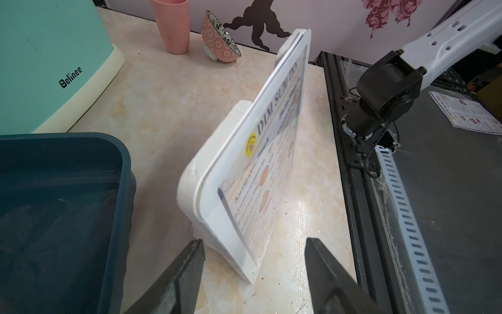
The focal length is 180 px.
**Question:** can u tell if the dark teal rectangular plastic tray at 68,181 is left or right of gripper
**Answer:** left

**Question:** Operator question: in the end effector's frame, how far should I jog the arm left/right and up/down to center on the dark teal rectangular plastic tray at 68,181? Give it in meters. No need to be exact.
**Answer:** 0.26 left; 0.06 down

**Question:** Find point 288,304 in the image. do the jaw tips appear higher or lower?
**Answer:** Higher

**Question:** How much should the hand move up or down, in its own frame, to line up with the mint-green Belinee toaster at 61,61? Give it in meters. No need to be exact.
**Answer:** 0.08 up

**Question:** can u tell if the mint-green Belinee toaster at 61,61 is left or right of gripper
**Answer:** left

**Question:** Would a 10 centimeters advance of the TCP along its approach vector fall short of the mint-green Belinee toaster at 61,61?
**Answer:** Yes

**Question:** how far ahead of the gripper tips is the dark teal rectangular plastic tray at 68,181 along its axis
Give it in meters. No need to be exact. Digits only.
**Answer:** 0.14

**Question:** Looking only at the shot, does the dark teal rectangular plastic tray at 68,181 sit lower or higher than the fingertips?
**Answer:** Higher

